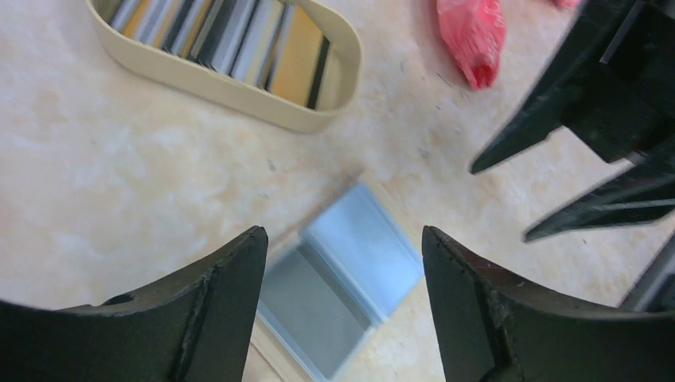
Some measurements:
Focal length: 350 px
1. Measure the straight-line distance from point x=65, y=174 to point x=149, y=175. (in inches)
1.8 inches
2. Measure the straight-line distance from point x=361, y=228 to point x=403, y=30. (in inches)
9.1 inches
3. Measure the straight-line distance from point x=426, y=34 to point x=630, y=134. (in inches)
9.7 inches
4. For this image, determine the depth of point x=384, y=227. (in inches)
11.2 inches
5. depth from camera for point x=361, y=228
(in inches)
10.9 inches
6. What distance separates point x=149, y=175 from the camera (inches)?
9.1 inches
